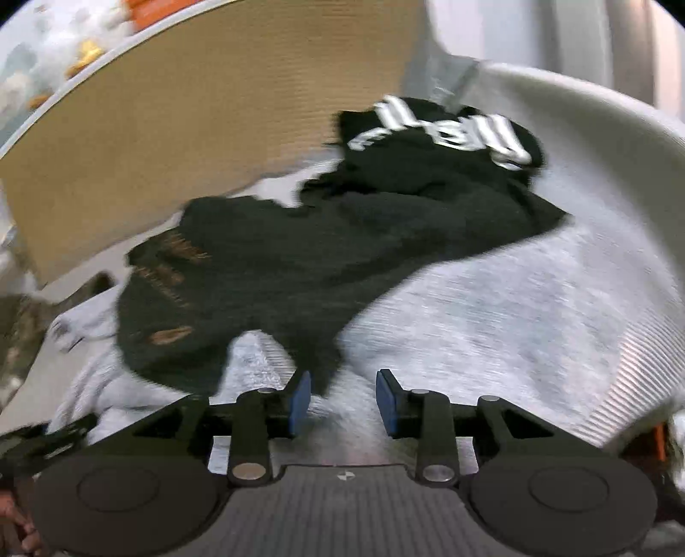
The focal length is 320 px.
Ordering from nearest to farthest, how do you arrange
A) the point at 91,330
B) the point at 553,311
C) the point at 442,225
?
1. the point at 553,311
2. the point at 442,225
3. the point at 91,330

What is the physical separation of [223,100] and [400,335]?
58.5 cm

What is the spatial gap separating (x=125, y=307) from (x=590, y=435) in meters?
0.422

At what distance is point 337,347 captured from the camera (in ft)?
0.734

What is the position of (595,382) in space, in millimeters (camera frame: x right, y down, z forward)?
(170, 52, 160)

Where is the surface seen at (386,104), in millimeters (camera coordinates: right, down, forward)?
(82, -373, 507)

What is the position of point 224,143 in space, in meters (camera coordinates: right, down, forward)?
(-0.237, -0.326, 0.554)

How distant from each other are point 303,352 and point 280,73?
56.5 cm

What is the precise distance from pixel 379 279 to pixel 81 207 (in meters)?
0.751

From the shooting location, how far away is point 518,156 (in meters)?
0.328

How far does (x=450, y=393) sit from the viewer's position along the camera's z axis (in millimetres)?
185

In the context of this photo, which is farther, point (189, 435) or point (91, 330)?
point (91, 330)

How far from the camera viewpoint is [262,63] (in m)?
0.475

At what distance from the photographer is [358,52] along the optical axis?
484mm

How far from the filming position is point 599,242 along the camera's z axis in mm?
200

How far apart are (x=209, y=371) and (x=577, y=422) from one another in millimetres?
258

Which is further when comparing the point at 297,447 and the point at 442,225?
the point at 442,225

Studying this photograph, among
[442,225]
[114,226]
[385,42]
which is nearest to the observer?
[442,225]

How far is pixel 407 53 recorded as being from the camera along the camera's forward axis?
1.606 feet

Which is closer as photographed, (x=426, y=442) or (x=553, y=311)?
(x=426, y=442)

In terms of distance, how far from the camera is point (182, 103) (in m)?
0.491

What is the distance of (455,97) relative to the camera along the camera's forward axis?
48.3cm

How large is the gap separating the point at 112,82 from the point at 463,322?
30.40 inches
